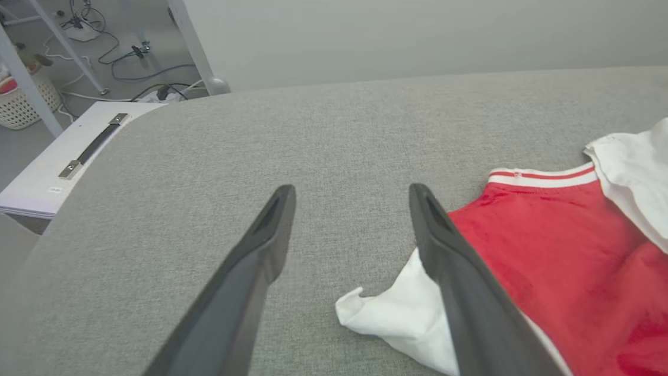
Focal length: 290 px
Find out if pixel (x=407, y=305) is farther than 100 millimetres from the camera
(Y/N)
Y.
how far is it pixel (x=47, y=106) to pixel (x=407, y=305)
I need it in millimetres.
Estimated: 1097 millimetres.
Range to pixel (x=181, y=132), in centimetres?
The depth is 33 centimetres.
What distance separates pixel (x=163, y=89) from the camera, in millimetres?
Estimated at 968 millimetres.
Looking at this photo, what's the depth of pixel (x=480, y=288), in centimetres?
About 7 centimetres.
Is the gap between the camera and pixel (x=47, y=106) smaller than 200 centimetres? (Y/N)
Y.
